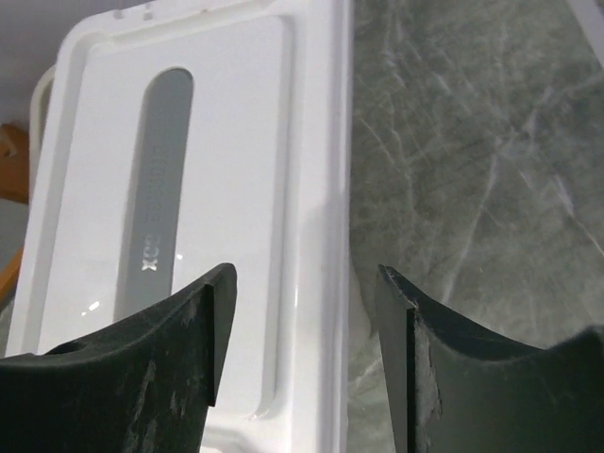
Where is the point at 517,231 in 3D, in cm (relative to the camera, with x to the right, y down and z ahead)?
(16.0, 0.4, 29.5)

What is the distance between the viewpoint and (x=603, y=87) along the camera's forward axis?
0.957 feet

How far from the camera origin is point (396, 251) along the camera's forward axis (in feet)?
1.083

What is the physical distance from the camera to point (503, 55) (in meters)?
0.329

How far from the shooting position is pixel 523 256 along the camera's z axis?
29.0 cm

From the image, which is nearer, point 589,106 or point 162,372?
point 162,372

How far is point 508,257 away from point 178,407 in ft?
0.878

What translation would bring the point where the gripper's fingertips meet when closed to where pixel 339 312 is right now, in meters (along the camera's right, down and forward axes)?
(0.016, 0.021, 0.034)

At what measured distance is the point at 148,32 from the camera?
0.274 m

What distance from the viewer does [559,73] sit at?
30.7 cm

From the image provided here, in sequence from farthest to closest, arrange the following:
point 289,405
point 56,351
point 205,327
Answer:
1. point 289,405
2. point 205,327
3. point 56,351

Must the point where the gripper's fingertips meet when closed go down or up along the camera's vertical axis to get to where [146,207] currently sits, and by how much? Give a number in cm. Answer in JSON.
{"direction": "up", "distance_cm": 2.9}

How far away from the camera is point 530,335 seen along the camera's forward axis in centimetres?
27.7

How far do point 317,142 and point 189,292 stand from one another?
0.368 ft

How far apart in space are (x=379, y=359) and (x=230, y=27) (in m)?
0.255

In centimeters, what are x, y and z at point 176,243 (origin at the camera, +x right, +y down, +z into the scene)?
(-6.8, 0.9, 22.7)

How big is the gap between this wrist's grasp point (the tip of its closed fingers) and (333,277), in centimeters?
4.0

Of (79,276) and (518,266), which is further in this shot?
(518,266)

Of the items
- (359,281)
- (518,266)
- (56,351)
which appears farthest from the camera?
(359,281)

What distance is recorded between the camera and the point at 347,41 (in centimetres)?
21.5

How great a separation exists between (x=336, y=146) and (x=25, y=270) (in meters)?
0.221

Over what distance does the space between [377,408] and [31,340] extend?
0.785 feet

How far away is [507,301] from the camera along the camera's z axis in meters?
0.288

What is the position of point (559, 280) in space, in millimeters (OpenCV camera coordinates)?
(180, 38, 277)

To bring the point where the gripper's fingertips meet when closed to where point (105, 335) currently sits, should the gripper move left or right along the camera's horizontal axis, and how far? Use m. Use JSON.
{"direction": "left", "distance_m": 0.043}

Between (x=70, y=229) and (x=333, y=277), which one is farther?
(x=70, y=229)

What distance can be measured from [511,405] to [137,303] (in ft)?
0.701
